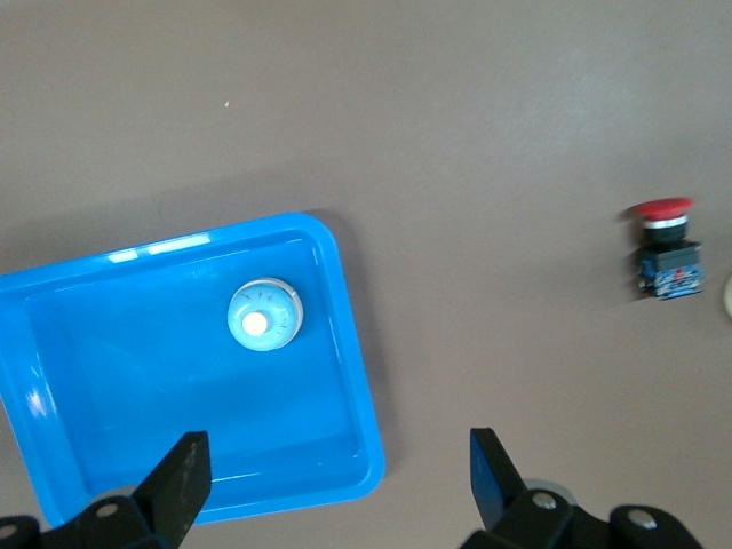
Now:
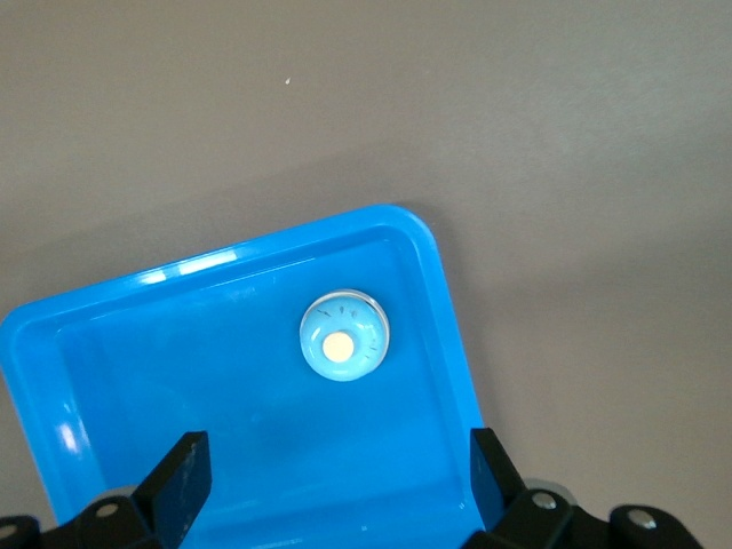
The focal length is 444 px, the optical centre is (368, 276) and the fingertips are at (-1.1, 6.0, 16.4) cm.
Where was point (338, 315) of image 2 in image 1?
[257, 299]
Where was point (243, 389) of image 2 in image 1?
[182, 355]
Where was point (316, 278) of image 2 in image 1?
[245, 267]
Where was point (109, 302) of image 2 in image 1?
[71, 278]
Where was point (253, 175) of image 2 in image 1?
[196, 179]
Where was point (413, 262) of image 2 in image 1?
[319, 261]
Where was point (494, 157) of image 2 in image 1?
[391, 178]
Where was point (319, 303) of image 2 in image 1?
[244, 288]
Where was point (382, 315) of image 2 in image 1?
[295, 299]
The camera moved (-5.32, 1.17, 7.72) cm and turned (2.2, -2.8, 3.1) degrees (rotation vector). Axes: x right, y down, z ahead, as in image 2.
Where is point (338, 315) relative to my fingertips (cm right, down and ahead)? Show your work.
In image 1: (257, 299)
Lens distortion: small
Corrected for the turn = (257, 299) rotated by (-2.2, 2.8, -3.1) degrees = (281, 321)
Disparity in x = 281 - 338 = -57 px
Pixels from centre = 281 - 368 = -87 px
Depth = (focal length * move right - pixels from centre * move ahead) / disparity = (444 * (-5.32) - (-87) * 7.72) / (-57) = (-2362.08 - (-671.64)) / (-57) = -1690.44 / (-57) = 29.7 cm
Right of the camera = (x - centre x) * depth / focal length = (338 - 368) * 29.7 / 444 = -2.0 cm
Down from the camera = (y - centre y) * depth / focal length = (315 - 276) * 29.7 / 444 = 2.6 cm
From the fingertips = (right, down, depth) - fingertips = (-2.0, 2.6, 29.7) - (-1.1, 6.0, 16.4) = (-0.9, -3.4, 13.3) cm
Between the fingers? no
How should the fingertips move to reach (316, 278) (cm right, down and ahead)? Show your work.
In image 1: (245, 267)
Lens distortion: small
Corrected for the turn = (245, 267) rotated by (-2.2, 2.8, -3.1) degrees = (268, 290)
Disparity in x = 268 - 316 = -48 px
Pixels from centre = 268 - 368 = -100 px
Depth = (focal length * move right - pixels from centre * move ahead) / disparity = (444 * (-5.32) - (-100) * 7.72) / (-48) = (-2362.08 - (-772)) / (-48) = -1590.08 / (-48) = 33.1 cm
Right of the camera = (x - centre x) * depth / focal length = (316 - 368) * 33.1 / 444 = -3.9 cm
Down from the camera = (y - centre y) * depth / focal length = (278 - 276) * 33.1 / 444 = 0.1 cm
From the fingertips = (right, down, depth) - fingertips = (-3.9, 0.1, 33.1) - (-1.1, 6.0, 16.4) = (-2.8, -5.9, 16.7) cm
Between the fingers? no
